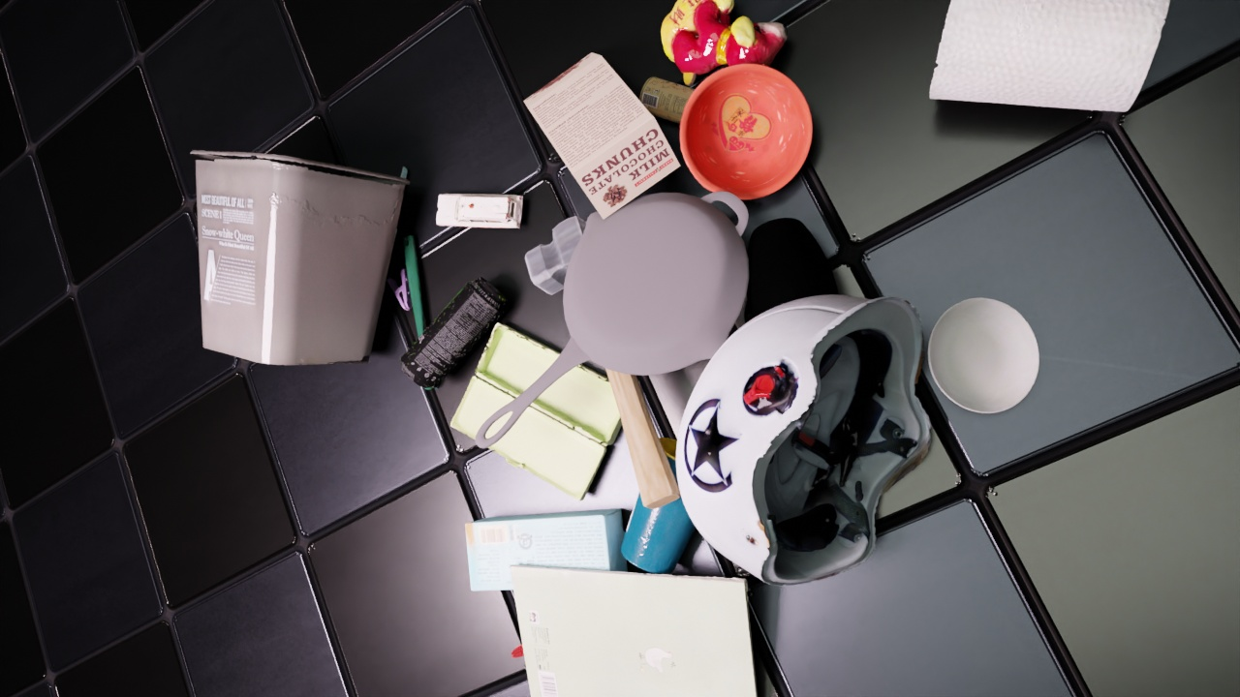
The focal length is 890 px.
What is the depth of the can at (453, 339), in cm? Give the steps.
Opposite edges: (496, 288), (413, 380)
True span across the line of sight: about 14.1 cm
Span in the image = sqrt((496 - 413)^2 + (380 - 288)^2) = 124 px
Depth = focal length * true span / span in the image = 890 * 14.1 / 124 = 101.2 cm
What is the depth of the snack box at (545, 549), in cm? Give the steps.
Opposite edges: (466, 557), (621, 545)
True span across the line of sight: about 16.7 cm
Span in the image = sqrt((621 - 466)^2 + (557 - 545)^2) = 155 px
Depth = focal length * true span / span in the image = 890 * 16.7 / 155 = 95.9 cm
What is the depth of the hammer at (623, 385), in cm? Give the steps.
Opposite edges: (553, 229), (655, 507)
True span across the line of sight: about 30.0 cm
Span in the image = sqrt((655 - 553)^2 + (507 - 229)^2) = 296 px
Depth = focal length * true span / span in the image = 890 * 30.0 / 296 = 90.2 cm
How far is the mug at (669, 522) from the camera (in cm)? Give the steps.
Opposite edges: (675, 442), (626, 561)
True span across the line of sight: about 13.0 cm
Span in the image = sqrt((675 - 626)^2 + (561 - 442)^2) = 129 px
Depth = focal length * true span / span in the image = 890 * 13.0 / 129 = 89.7 cm
